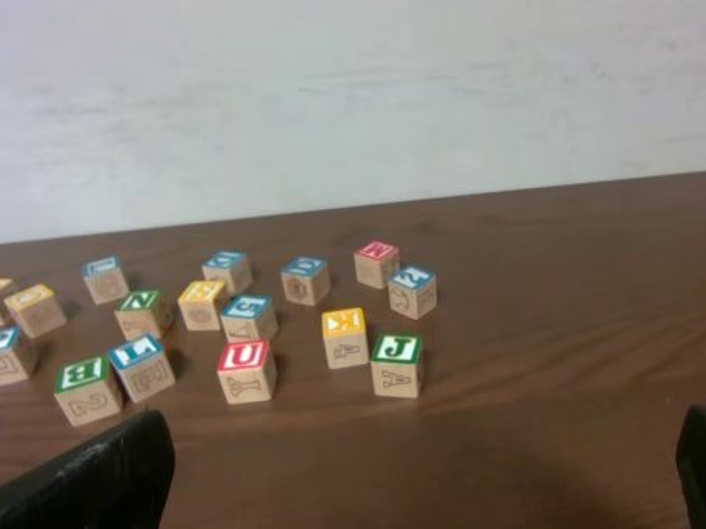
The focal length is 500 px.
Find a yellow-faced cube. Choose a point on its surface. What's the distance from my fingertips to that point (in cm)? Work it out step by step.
Where the fingertips would meet: at (415, 457), depth ≈ 9.5 cm
Yellow-faced cube: at (203, 297), depth ≈ 39.9 cm
Ahead = object depth − fingertip depth = 39.9 − 9.5 = 30.4 cm
Right of the fingertips ≈ -17.0 cm
Down from the fingertips ≈ -1.6 cm
Distance = √(ahead² + right² + down²) = √(30.4² + (-17.0)² + (-1.6)²) = 34.9 cm
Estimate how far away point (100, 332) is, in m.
0.42
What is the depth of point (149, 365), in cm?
33.9
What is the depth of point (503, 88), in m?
0.57
